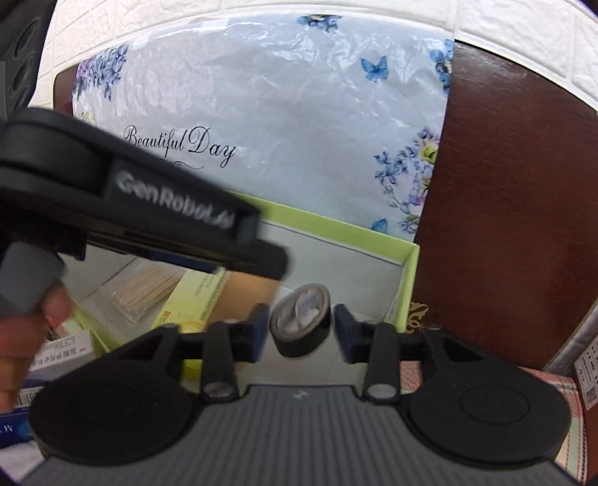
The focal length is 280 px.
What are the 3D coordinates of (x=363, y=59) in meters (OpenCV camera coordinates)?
(0.041, -0.121, 0.151)

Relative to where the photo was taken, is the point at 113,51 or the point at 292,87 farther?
the point at 113,51

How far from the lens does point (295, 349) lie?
0.391 feet

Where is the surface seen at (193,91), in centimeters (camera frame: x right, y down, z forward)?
(-9.5, -13.5, 20.8)

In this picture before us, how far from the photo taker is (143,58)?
20.8 cm

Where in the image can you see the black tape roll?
(301, 325)

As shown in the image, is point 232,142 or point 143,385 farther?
point 232,142

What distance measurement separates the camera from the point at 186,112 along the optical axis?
220mm

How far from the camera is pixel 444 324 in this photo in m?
0.222

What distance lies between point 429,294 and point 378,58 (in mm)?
187

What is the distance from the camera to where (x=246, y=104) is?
0.197 m

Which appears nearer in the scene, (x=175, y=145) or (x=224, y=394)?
(x=224, y=394)

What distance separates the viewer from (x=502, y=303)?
0.613 feet

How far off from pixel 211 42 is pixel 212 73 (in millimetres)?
29

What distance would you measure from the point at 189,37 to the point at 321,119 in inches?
5.84

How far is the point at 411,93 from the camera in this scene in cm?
15.0

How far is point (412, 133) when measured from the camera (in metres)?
0.163

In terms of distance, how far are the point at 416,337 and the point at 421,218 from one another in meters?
0.124
